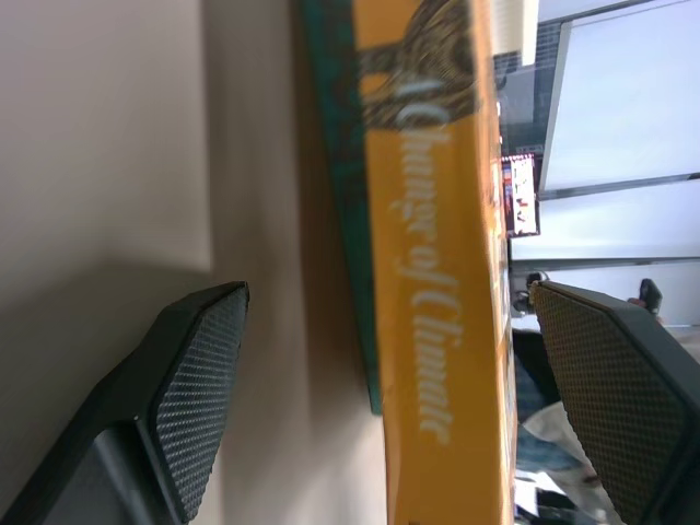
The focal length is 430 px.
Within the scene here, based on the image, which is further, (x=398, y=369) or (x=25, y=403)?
(x=398, y=369)

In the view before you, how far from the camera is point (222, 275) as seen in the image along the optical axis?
0.107 metres

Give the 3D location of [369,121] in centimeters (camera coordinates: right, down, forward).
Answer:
(0.4, -2.9, 8.6)

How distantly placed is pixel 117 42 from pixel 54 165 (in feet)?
0.101

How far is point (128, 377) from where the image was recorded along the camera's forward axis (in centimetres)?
6.4

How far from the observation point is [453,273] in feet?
0.271

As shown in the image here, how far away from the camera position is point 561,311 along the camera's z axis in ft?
0.281

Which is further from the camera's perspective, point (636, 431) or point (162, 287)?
point (162, 287)

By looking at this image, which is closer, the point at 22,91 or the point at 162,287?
the point at 22,91

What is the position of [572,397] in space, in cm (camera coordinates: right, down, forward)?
(4.3, 2.6, 8.3)

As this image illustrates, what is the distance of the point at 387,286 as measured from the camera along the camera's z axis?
86 mm

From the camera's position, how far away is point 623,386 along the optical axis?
6.9 cm

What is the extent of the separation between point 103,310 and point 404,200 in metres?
0.058

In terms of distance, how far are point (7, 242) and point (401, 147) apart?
66 mm

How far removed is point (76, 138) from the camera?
74 mm

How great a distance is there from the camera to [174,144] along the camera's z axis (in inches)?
3.76

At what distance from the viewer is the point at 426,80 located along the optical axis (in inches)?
3.16

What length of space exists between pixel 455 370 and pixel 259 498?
6.6 centimetres

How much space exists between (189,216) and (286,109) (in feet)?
0.212

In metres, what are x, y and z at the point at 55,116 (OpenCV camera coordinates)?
(-0.049, -0.025, 0.071)

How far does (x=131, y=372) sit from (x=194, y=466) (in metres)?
0.019
